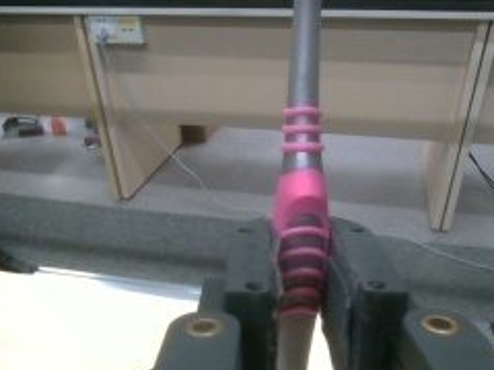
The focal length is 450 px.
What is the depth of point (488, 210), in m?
1.663
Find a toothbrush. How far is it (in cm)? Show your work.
Location: (301, 214)
Opposite edges: (272, 225), (327, 227)
Apparent size = √((327 − 272)² + (227 − 225)²) = 55 px
Physical size ≈ 1.3 cm
Depth = focal length × physical size ÷ apparent size = 450 × 1.3 ÷ 55 = 10.6 cm
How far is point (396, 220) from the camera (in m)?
1.625
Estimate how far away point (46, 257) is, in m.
1.488
